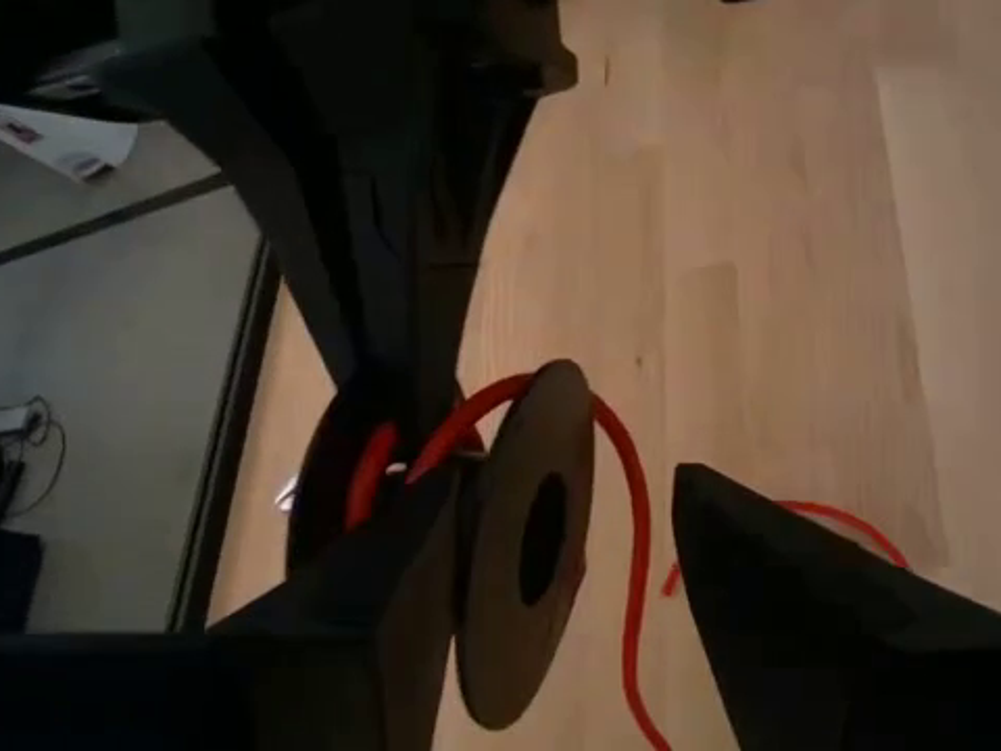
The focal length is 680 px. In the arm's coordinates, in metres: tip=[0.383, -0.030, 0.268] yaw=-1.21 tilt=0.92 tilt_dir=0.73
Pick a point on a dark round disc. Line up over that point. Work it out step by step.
Dark round disc: pixel (522, 539)
Spot straight below the gripper: (770, 655)
Error right in the image ≈ -0.014 m
Error up in the image ≈ -0.002 m
Image right, in the arm's axes = (cos(yaw), sin(yaw)) = (cos(-1.21), sin(-1.21)) = (0.353, -0.936)
Image up, in the arm's axes = (-sin(yaw), cos(yaw)) = (0.936, 0.353)
Move = error right × image right + error up × image up = -0.014 × (0.353, -0.936) + (-0.002) × (0.936, 0.353) = (-0.007, 0.012) m
Target = tip + move = (0.383, -0.030) + (-0.007, 0.012) = (0.376, -0.018) m
Length of the move = √((-0.007)² + 0.012²) = 0.014 m
Lined up already (within 0.02 m)? 0.014 < 0.02, so yes
